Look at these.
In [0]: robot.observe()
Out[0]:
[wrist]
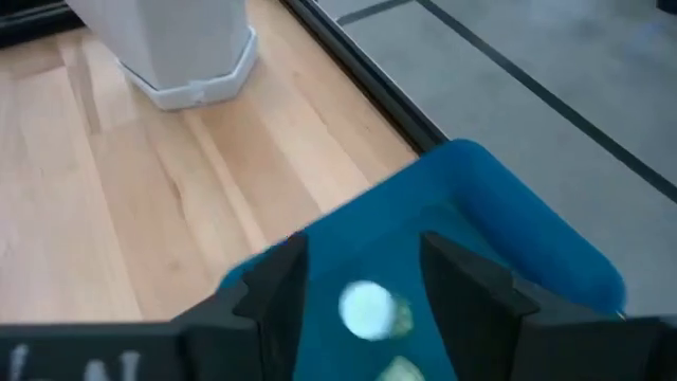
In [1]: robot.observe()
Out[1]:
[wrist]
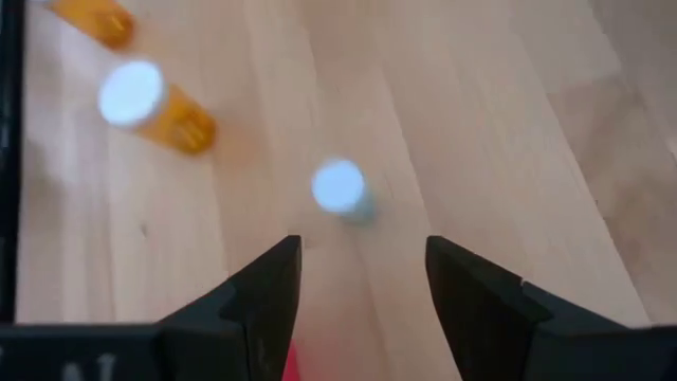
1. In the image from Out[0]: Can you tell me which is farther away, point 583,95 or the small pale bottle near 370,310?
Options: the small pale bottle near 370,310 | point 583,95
point 583,95
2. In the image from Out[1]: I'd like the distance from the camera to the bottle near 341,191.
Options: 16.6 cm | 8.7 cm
16.6 cm
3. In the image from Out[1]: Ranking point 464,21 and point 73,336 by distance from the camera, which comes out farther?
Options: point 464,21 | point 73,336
point 464,21
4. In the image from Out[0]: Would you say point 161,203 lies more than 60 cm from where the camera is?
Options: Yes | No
No
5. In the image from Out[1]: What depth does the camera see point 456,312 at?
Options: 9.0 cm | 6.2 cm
9.0 cm
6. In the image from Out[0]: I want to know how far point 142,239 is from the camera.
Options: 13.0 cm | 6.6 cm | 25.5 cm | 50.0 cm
25.5 cm
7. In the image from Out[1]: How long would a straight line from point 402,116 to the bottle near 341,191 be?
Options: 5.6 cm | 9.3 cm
9.3 cm
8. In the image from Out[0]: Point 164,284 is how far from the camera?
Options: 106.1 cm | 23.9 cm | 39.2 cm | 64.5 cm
23.9 cm
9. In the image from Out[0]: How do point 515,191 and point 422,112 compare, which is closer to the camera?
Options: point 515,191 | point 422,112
point 515,191
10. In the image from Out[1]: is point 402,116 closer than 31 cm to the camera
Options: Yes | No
Yes
